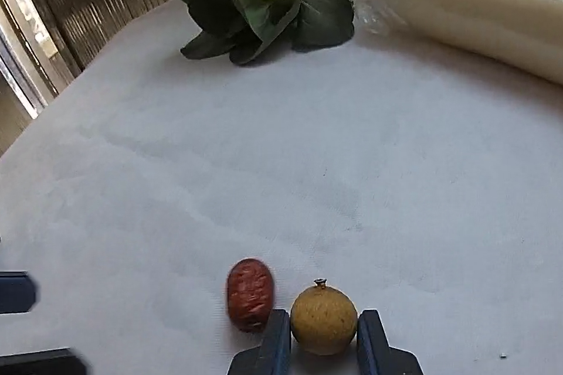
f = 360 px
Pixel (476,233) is 0 mm above the table.
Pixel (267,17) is 27 mm above the table.
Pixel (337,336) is 17 mm above the table.
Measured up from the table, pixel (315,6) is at 25 mm.
